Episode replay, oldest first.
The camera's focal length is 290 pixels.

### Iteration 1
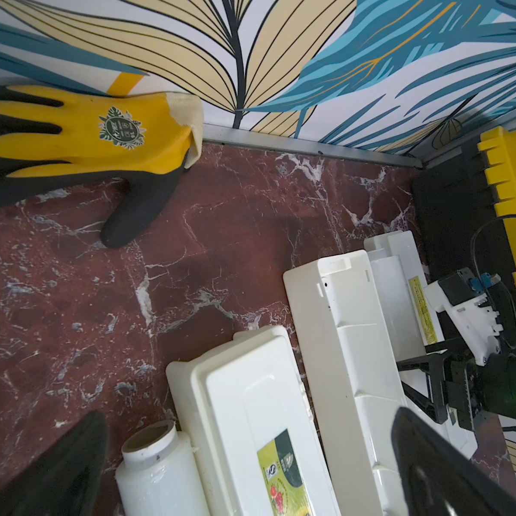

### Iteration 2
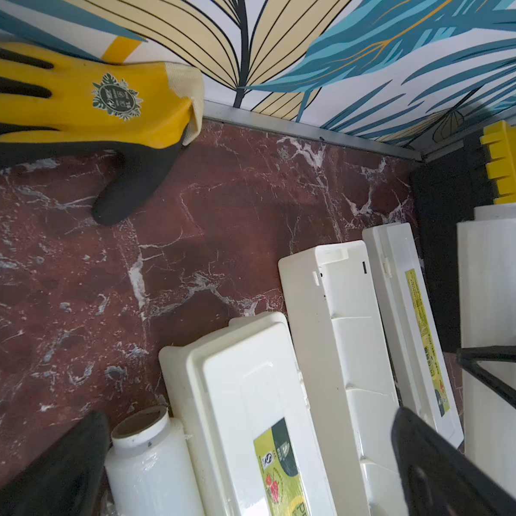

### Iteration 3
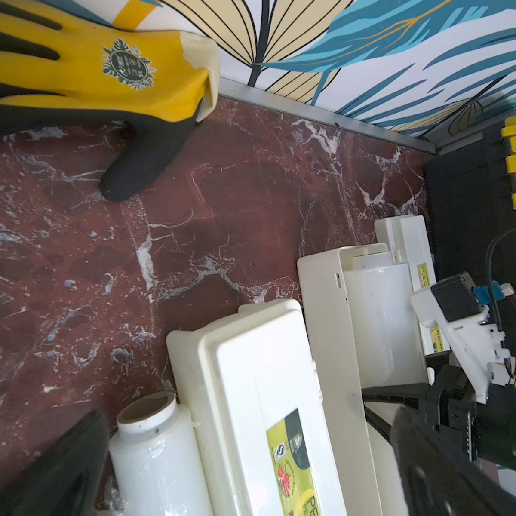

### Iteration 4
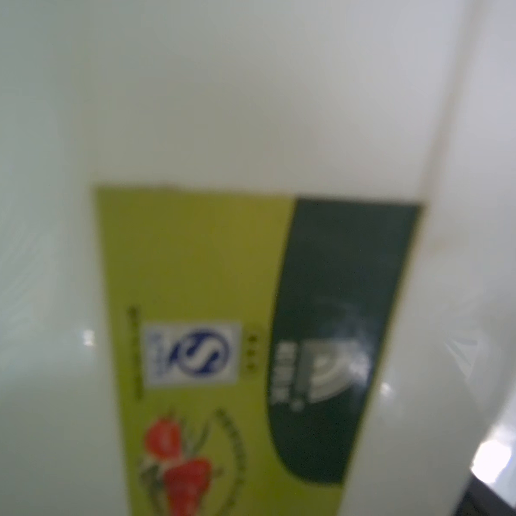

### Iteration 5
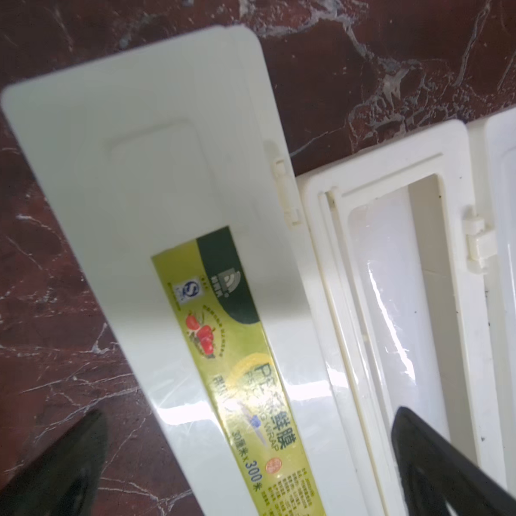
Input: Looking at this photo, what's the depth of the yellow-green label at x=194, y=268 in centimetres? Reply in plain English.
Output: The image puts the yellow-green label at x=194, y=268 at a depth of 10.7cm.
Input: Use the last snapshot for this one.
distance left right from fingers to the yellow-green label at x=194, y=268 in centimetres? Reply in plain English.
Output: The side offset from the fingertips to the yellow-green label at x=194, y=268 works out to 2.0cm left.
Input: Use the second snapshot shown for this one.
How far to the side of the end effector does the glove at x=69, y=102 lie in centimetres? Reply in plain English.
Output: The lateral offset of the glove at x=69, y=102 from the gripper fingertips is 14.1cm left.
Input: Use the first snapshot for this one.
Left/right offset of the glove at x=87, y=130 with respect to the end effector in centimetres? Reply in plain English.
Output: The left/right gap between the gripper fingers and the glove at x=87, y=130 measures 14.0cm left.
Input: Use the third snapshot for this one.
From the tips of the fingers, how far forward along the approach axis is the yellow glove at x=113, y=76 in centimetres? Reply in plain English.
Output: The approach-axis offset between the TCP and the yellow glove at x=113, y=76 is 19.8cm.
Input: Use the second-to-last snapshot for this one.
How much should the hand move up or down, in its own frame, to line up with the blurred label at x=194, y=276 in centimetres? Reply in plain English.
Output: For the arm to point straight at the blurred label at x=194, y=276, its up/down shift in the gripper's own frame is 7.1cm up.
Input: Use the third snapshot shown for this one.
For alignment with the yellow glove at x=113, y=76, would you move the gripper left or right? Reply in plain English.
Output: To bring the tool in line with the yellow glove at x=113, y=76, nudge it left.
